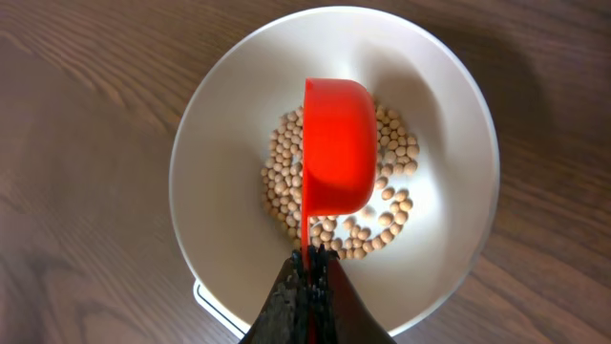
(1) For my depth test, please say which of the point at x=89, y=231 and the point at x=379, y=50 is the farther object.
Solution: the point at x=89, y=231
(2) Please tell me the depth of the point at x=488, y=241 as seen from the camera.
Solution: around 20.8 cm
(3) Estimate depth: the point at x=156, y=306.
Solution: around 29.6 cm
(4) Let me know the depth of the point at x=235, y=28.
Solution: around 31.3 cm
(5) Is it the case that the point at x=256, y=127 is closer to the camera than the point at x=465, y=181? Write 1 for yes and 0 for no.
Solution: 0
(6) Give the 3D distance separating the point at x=256, y=127 and the point at x=465, y=181.
Solution: around 13.9 cm
